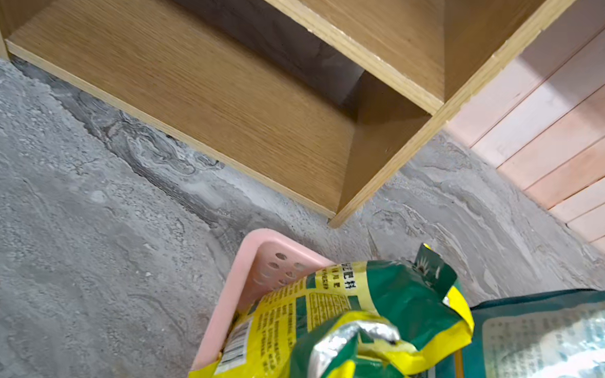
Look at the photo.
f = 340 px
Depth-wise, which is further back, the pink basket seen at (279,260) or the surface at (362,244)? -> The surface at (362,244)
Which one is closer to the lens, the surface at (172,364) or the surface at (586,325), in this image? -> The surface at (586,325)
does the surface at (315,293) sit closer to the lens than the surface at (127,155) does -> Yes
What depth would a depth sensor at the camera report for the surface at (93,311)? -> About 0.244 m
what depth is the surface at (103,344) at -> About 0.236 m
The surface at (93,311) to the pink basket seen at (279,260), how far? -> About 0.131 m
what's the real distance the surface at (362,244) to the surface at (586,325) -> About 0.223 m
